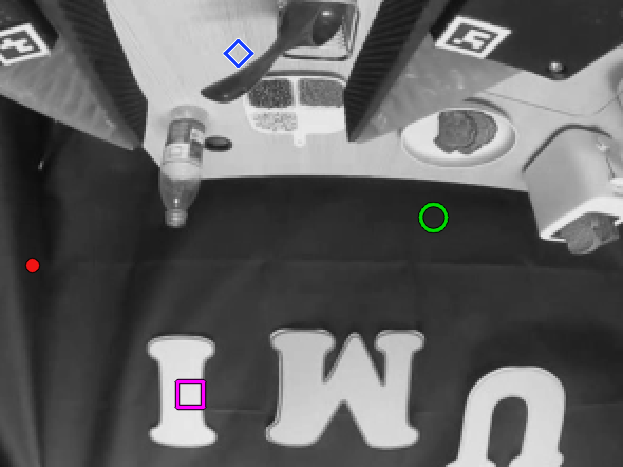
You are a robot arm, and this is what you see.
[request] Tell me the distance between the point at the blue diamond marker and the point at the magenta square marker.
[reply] about 77.9 centimetres
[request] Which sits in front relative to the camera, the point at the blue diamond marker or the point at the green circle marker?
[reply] the point at the blue diamond marker
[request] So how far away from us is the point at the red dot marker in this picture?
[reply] about 68.6 centimetres
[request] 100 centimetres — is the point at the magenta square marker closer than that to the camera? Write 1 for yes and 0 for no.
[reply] 1
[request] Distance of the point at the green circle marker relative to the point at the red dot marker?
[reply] about 92.0 centimetres
